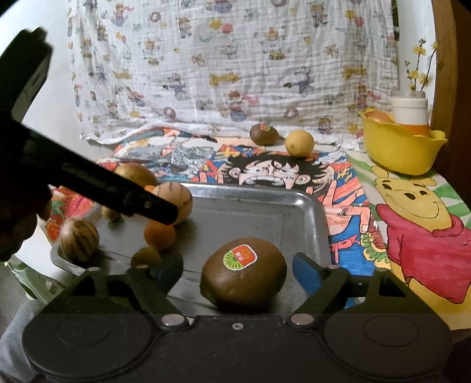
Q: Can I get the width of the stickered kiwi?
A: 58 mm
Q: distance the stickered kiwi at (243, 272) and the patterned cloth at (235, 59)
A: 478 mm
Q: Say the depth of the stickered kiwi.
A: 134 mm
